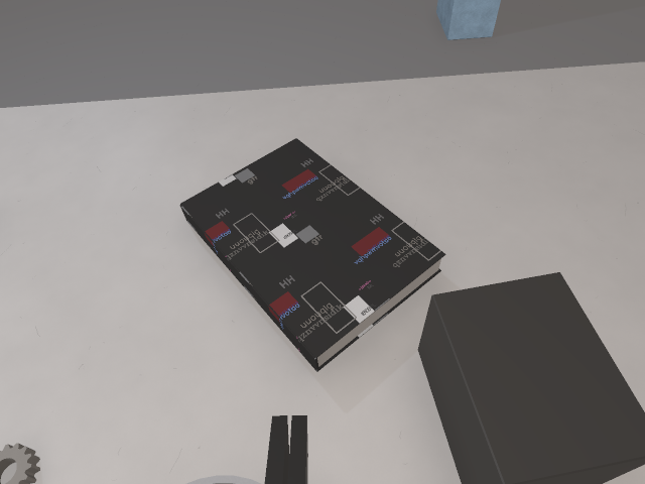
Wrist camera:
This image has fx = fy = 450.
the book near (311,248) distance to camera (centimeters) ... 38
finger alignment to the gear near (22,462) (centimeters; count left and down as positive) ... (19, 16)
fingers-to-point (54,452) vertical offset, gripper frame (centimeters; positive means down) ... 16
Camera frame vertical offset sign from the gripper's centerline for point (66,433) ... down
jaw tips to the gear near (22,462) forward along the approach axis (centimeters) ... 13
